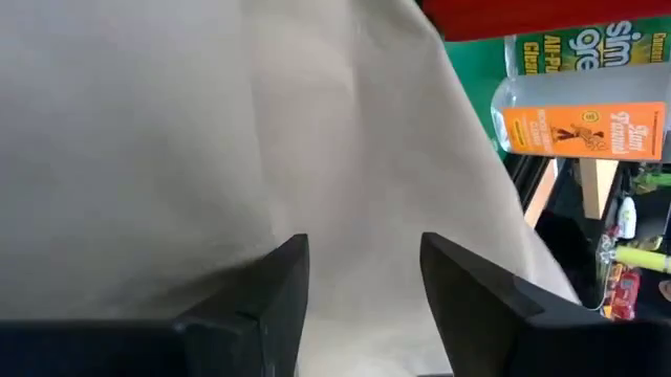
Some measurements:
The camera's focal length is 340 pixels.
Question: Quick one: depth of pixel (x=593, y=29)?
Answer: The camera is 11.2 in from pixel (x=593, y=29).

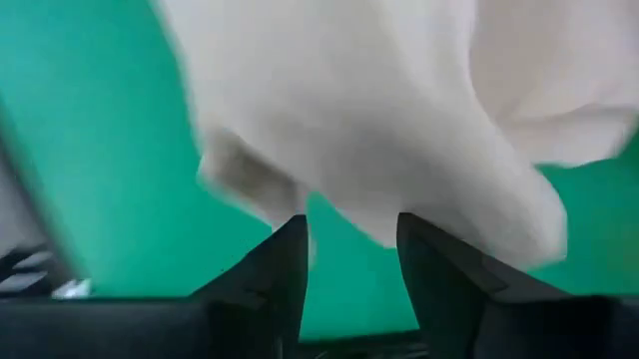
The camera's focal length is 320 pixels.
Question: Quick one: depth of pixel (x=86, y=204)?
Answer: The camera is 10.0 in from pixel (x=86, y=204).

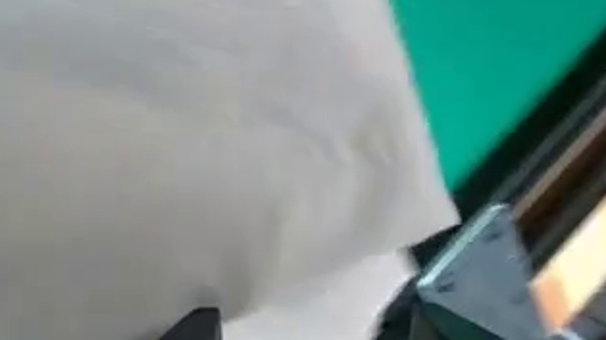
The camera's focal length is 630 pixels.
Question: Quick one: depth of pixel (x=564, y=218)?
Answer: The camera is 12.4 in from pixel (x=564, y=218).

